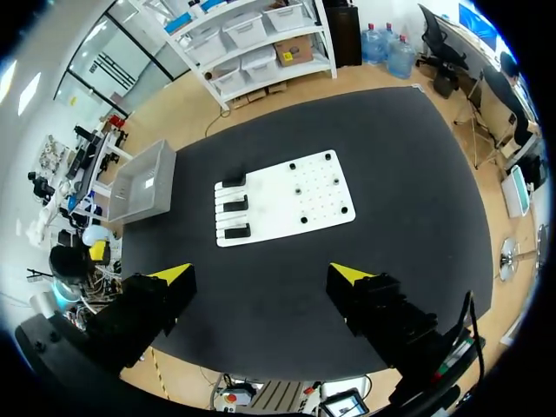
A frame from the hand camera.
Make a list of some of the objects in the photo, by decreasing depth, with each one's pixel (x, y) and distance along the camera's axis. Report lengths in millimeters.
brown cardboard box: [238, 102]; 1643 mm
brown cardboard box: [259, 94]; 1562 mm
brown cardboard box: [281, 86]; 1496 mm
white plastic storage box: [230, 79]; 1370 mm
white storage shelf: [319, 63]; 1313 mm
white plastic storage box: [261, 64]; 1224 mm
brown cardboard box: [295, 50]; 1215 mm
white plastic storage box: [142, 188]; 596 mm
white perforated board: [311, 193]; 360 mm

